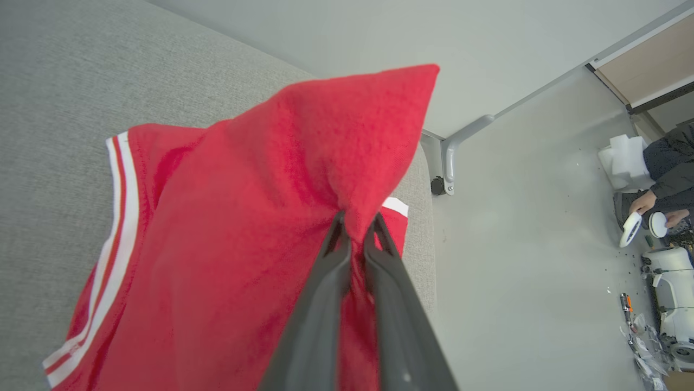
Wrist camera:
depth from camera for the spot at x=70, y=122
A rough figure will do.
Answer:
191 mm
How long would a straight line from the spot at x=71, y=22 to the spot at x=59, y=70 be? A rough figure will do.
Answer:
51 mm
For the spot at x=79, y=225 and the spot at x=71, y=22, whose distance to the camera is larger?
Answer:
the spot at x=71, y=22
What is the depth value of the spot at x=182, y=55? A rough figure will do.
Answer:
256 mm
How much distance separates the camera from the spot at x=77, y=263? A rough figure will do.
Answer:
172 mm
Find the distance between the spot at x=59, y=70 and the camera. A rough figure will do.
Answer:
196 mm
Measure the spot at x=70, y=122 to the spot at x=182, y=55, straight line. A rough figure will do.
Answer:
113 mm
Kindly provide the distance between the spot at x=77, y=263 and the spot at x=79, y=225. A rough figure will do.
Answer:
25 mm
